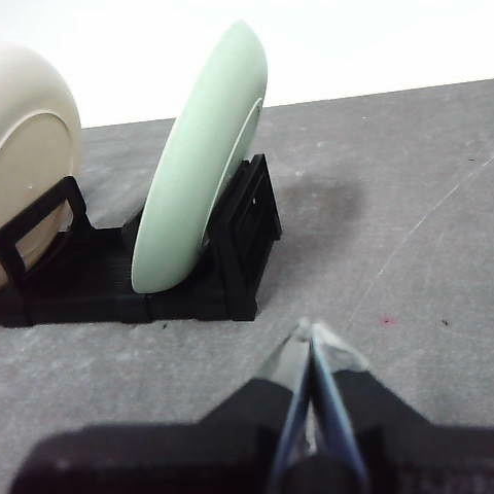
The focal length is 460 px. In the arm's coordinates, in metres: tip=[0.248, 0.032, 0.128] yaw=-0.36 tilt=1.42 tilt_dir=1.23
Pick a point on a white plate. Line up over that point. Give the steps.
White plate: at (21, 154)
Going straight down, the gripper lands: below the picture
Gap right in the picture ≈ -0.207 m
Gap up in the picture ≈ 0.218 m
Picture right, in the arm's axes = (cos(yaw), sin(yaw)) = (cos(-0.36), sin(-0.36)) = (0.936, -0.352)
Picture up, in the arm's axes = (-sin(yaw), cos(yaw)) = (0.352, 0.936)
Move = gap right × picture right + gap up × picture up = -0.207 × (0.936, -0.352) + 0.218 × (0.352, 0.936) = (-0.117, 0.277) m
New position = tip + move = (0.248, 0.032) + (-0.117, 0.277) = (0.131, 0.309) m
Length of the move = √((-0.117)² + 0.277²) = 0.301 m
Already lined up (within 0.02 m)? 0.301 ≥ 0.02, so no
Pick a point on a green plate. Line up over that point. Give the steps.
Green plate: at (196, 171)
Going straight down, the gripper lands: below the picture
Gap right in the picture ≈ -0.061 m
Gap up in the picture ≈ 0.133 m
Picture right, in the arm's axes = (cos(yaw), sin(yaw)) = (cos(-0.36), sin(-0.36)) = (0.936, -0.352)
Picture up, in the arm's axes = (-sin(yaw), cos(yaw)) = (0.352, 0.936)
Move = gap right × picture right + gap up × picture up = -0.061 × (0.936, -0.352) + 0.133 × (0.352, 0.936) = (-0.010, 0.146) m
New position = tip + move = (0.248, 0.032) + (-0.010, 0.146) = (0.238, 0.178) m
Length of the move = √((-0.010)² + 0.146²) = 0.146 m
Already lined up (within 0.02 m)? 0.146 ≥ 0.02, so no
